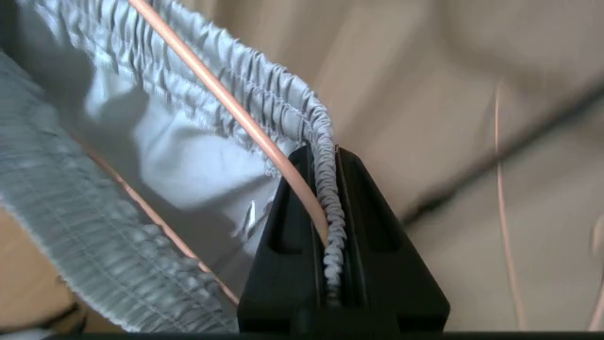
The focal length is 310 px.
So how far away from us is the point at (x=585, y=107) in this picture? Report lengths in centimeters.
43.9 centimeters from the camera.

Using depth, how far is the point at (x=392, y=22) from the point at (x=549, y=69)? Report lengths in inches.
That's roughly 9.3 inches.

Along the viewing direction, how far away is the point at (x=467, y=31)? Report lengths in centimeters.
45.0 centimeters, roughly.

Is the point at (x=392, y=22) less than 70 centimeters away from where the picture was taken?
Yep.

